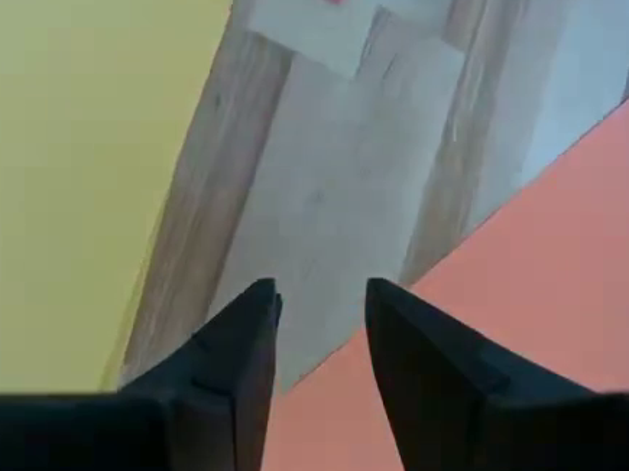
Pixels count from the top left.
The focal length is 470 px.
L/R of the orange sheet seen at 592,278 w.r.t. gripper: right
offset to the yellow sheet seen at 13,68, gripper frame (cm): left: 9.3, up: 5.1, forward: 5.3
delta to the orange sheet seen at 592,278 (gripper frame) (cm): right: 14.2, down: 4.8, forward: 10.9
